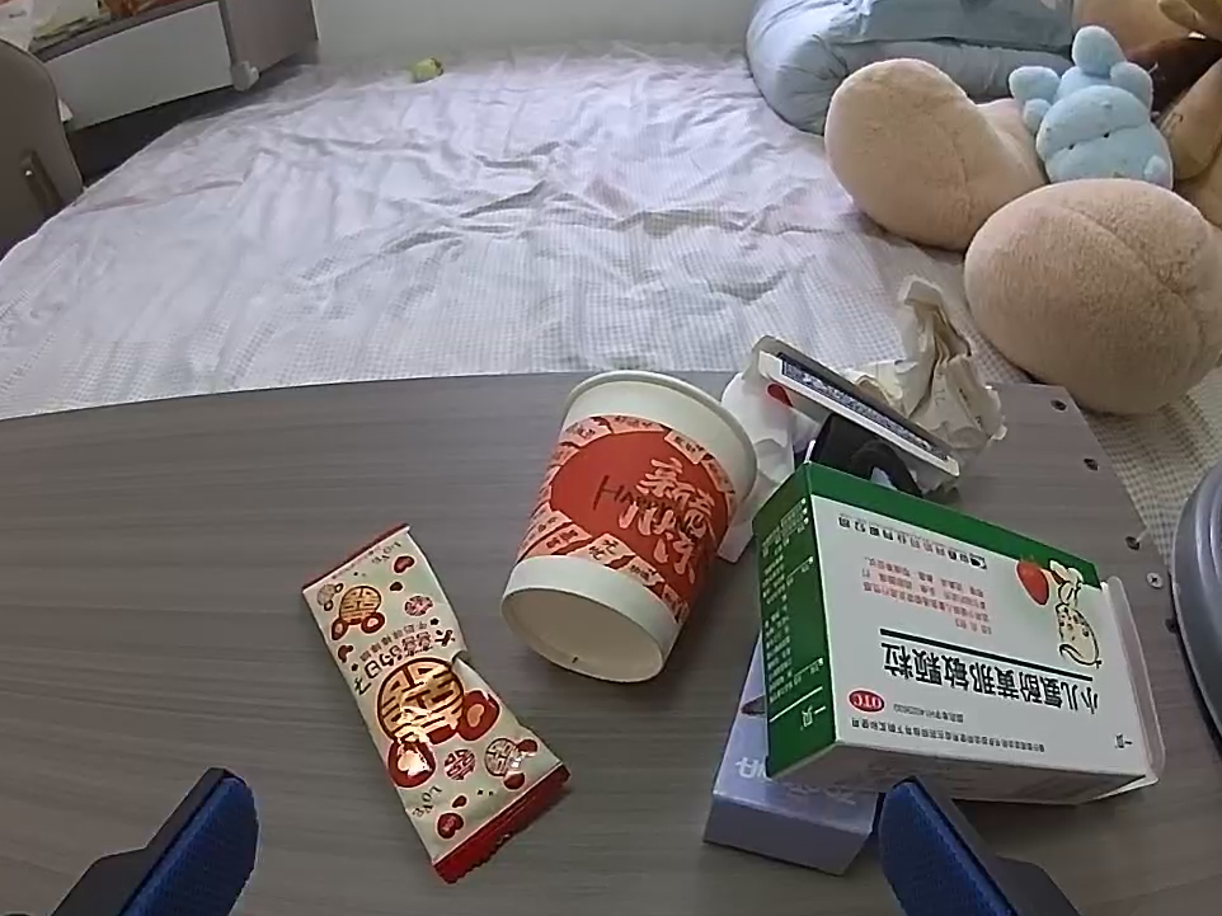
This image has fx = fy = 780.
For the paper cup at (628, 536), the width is 5.8 cm.
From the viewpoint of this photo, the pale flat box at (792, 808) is 18.8 cm away.
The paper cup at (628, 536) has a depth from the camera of 22.4 cm.
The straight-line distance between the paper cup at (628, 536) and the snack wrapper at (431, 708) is 8.2 cm.
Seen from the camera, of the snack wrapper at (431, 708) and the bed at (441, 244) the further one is the bed.
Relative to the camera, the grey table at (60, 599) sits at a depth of 29.7 cm.
